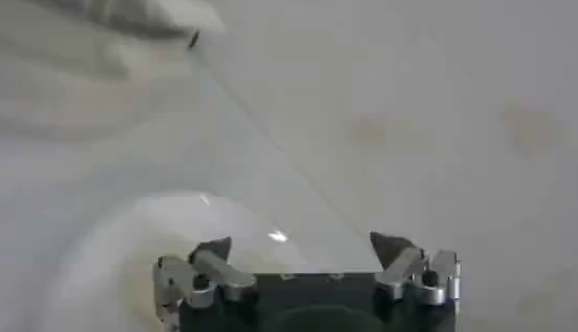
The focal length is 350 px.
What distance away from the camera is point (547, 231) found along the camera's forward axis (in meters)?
0.535

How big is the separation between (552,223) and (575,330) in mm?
196

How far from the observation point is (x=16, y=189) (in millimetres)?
328

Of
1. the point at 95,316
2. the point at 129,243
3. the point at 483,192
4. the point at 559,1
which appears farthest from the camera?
the point at 483,192

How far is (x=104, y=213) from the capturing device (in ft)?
1.185

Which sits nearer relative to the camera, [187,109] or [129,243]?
[129,243]

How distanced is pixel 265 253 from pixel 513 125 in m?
0.407

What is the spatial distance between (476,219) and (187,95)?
526mm

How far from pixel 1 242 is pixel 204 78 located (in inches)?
16.71

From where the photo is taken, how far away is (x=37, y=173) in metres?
0.353

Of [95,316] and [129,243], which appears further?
[129,243]

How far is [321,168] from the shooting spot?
2.056 ft

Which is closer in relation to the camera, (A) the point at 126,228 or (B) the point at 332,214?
(A) the point at 126,228

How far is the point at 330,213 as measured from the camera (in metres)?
0.621

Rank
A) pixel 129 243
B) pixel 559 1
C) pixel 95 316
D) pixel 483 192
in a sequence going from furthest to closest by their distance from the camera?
pixel 483 192 > pixel 559 1 > pixel 129 243 > pixel 95 316

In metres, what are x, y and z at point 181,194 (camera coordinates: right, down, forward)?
(-0.138, 0.036, 0.444)

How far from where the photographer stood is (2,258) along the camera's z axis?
0.274 metres

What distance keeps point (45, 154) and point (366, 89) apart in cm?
45.2

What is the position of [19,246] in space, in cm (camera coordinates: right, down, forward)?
(-22.9, 6.8, 28.8)

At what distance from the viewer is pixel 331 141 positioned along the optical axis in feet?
1.986

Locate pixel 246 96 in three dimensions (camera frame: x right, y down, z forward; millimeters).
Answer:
(-79, -129, 635)

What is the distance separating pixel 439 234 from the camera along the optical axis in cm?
59.3

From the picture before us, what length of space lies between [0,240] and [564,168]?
2.246 feet
